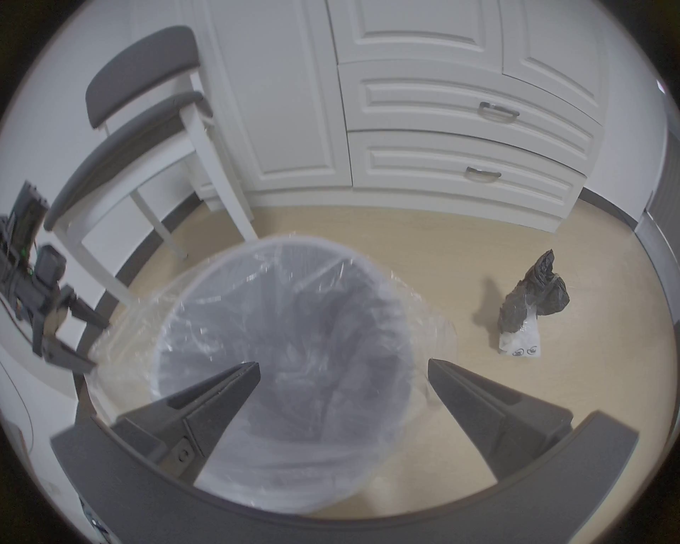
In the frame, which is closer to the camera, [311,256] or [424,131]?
[311,256]

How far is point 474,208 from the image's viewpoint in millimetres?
511

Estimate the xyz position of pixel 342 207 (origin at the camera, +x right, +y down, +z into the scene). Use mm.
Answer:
(11, -237, 653)

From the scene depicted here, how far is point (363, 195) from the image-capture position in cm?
60.1

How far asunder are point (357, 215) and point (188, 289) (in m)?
0.546

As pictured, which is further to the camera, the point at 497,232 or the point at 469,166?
the point at 497,232

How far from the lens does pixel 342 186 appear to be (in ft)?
1.940

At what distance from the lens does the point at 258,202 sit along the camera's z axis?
28.92 inches

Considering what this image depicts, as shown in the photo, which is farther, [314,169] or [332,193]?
[332,193]

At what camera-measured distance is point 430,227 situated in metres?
0.527

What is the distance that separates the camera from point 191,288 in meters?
0.157

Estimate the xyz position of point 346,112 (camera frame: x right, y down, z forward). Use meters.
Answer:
(0.019, -0.422, 0.391)

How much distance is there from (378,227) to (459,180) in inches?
11.51

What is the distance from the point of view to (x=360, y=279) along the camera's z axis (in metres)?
0.164

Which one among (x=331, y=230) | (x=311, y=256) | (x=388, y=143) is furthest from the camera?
(x=331, y=230)

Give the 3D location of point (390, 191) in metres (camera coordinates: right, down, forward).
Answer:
(0.164, -0.265, 0.559)

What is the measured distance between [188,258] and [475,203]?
1076mm

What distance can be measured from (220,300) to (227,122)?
0.654 m

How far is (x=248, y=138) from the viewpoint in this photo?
497 millimetres

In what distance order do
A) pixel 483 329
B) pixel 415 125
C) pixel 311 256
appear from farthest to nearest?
pixel 415 125 → pixel 483 329 → pixel 311 256

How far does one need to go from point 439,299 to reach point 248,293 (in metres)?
0.375

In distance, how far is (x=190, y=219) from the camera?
0.851 m

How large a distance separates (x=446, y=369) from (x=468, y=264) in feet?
1.491
